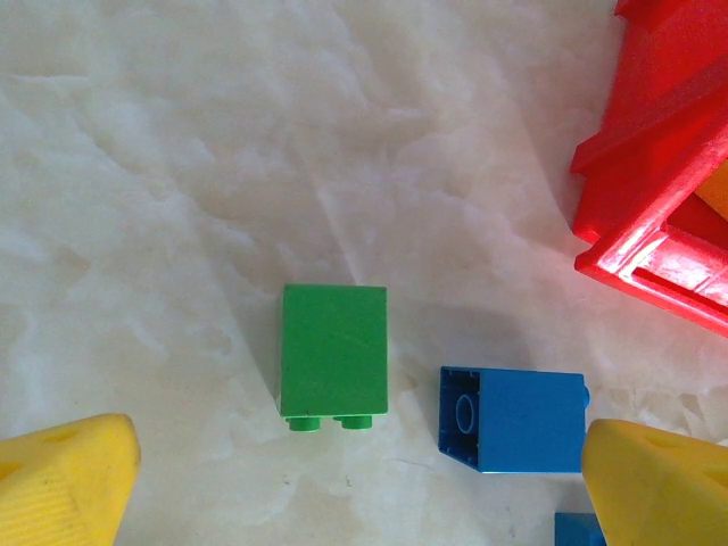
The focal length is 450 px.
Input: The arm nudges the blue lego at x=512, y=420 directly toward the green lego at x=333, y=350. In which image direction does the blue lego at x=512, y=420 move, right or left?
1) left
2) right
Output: 1
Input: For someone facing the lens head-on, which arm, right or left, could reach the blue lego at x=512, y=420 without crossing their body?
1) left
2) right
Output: 1
